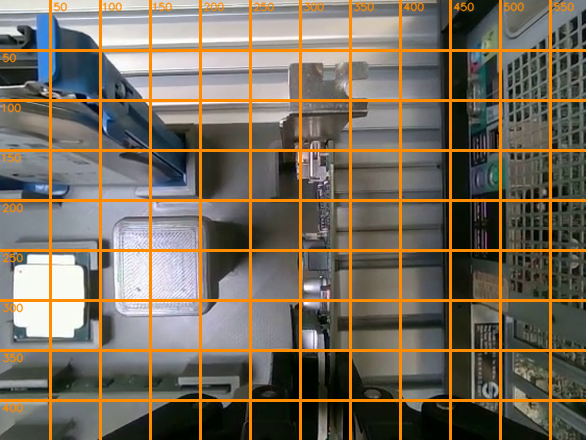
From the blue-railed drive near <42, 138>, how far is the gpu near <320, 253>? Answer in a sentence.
The distance from the blue-railed drive near <42, 138> to the gpu near <320, 253> is 0.110 m.
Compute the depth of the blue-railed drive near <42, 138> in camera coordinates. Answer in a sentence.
By my estimate, the blue-railed drive near <42, 138> is 0.141 m from the camera.
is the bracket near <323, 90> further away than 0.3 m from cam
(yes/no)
No.
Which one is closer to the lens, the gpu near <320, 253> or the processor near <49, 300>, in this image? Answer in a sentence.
Measured from the camera, the closer of the gpu near <320, 253> and the processor near <49, 300> is the gpu.
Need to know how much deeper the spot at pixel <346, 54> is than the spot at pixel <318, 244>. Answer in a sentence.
The depth gap between the spot at pixel <318, 244> and the farther spot at pixel <346, 54> is 0.093 m.
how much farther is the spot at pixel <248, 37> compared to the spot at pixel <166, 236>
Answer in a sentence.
Taking the spot at pixel <166, 236> as the reference, the spot at pixel <248, 37> is farther away by 0.147 m.
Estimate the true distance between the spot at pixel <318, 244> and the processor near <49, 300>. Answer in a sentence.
The straight-line distance between the spot at pixel <318, 244> and the processor near <49, 300> is 0.170 m.
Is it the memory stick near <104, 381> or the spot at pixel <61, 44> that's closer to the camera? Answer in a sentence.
Between the spot at pixel <61, 44> and the memory stick near <104, 381>, the nearer to the camera turns out to be the spot at pixel <61, 44>.
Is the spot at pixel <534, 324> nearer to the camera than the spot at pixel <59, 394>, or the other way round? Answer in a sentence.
Weighing the spot at pixel <59, 394> against the spot at pixel <534, 324> for camera distance, the nearer is the spot at pixel <534, 324>.
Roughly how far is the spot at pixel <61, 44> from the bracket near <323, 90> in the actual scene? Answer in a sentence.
distance from the spot at pixel <61, 44> to the bracket near <323, 90> is roughly 0.077 m
